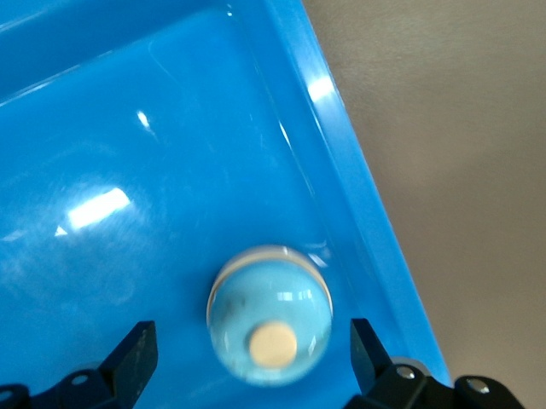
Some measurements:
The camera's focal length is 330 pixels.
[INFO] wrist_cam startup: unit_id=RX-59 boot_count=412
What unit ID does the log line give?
The unit ID is RX-59.
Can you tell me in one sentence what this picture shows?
A light blue domed object with a beige knob on top sits in a shiny blue tray, with my two black gripper fingers at the bottom of the view.
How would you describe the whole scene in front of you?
I'm looking down into a glossy blue tray that covers most of the left of the view, with bright light reflecting off it. A rounded light blue object with a pale rim and a beige knob rests in it, near my black gripper fingers. To the right of the tray is a plain brownish surface.
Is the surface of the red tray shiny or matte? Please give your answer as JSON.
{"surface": "shiny", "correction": "The tray is blue, not red."}
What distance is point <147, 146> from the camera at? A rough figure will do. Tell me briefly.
From the lens, point <147, 146> is about 7 inches away.
